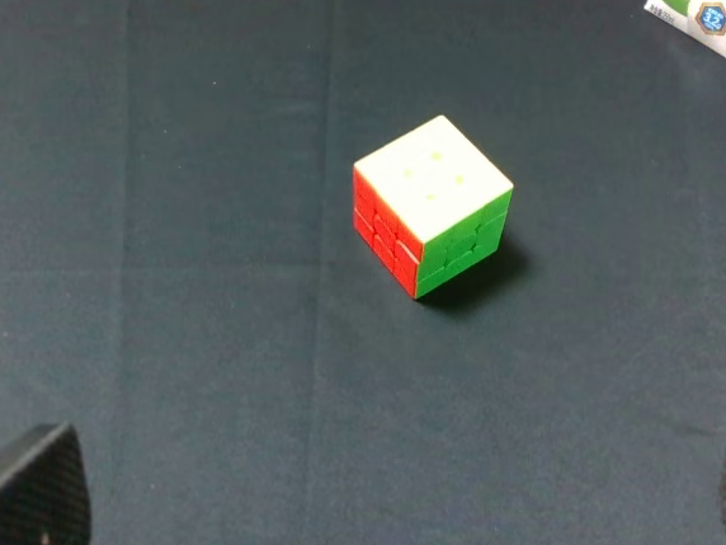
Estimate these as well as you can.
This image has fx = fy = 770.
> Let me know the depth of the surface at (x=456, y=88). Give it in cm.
About 46.9 cm.
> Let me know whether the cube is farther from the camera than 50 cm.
No.
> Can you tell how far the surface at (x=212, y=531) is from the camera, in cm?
About 33.7 cm.
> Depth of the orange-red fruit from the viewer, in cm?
The camera can't see the orange-red fruit from here.
